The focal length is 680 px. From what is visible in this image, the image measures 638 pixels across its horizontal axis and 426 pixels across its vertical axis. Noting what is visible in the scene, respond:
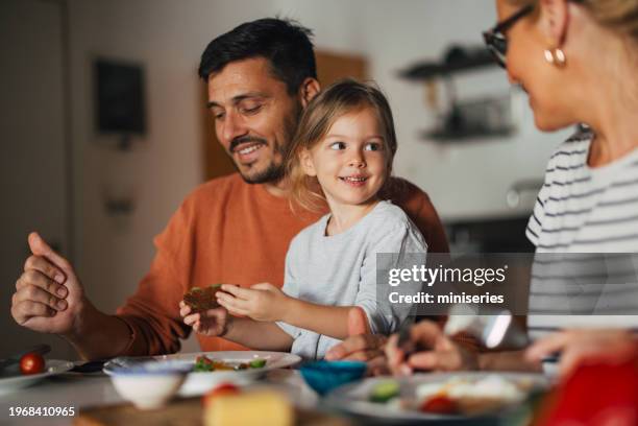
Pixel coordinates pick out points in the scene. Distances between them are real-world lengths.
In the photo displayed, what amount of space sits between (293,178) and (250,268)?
0.24m

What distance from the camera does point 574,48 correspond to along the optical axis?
896 mm

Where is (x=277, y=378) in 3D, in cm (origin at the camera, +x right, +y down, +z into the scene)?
(-7, 27, 110)

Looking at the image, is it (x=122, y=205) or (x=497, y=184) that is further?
(x=497, y=184)

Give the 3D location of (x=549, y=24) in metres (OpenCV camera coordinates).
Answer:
(0.30, -0.25, 0.89)

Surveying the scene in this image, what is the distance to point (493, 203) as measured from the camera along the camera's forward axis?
4992mm

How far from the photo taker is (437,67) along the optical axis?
4.93m

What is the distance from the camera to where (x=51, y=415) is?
0.96 m

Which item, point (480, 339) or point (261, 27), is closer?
point (480, 339)

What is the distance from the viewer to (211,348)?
1.67 m

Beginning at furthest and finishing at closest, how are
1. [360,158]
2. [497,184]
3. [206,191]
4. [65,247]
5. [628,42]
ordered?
[497,184] → [65,247] → [206,191] → [360,158] → [628,42]

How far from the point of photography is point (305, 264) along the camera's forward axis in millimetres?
1472

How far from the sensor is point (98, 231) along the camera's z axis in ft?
11.5

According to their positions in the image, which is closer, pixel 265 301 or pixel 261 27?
pixel 265 301

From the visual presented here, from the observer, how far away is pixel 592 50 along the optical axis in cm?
90

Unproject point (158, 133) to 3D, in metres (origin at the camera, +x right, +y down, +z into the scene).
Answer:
(-0.88, -0.44, 3.74)

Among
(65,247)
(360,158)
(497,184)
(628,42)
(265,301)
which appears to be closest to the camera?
(628,42)

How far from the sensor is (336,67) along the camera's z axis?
4750 mm

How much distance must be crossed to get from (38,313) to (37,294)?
0.15 ft

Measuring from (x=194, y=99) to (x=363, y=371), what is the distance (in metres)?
3.19

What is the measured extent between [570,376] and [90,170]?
3208mm

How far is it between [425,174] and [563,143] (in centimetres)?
414

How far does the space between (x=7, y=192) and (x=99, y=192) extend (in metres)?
0.45
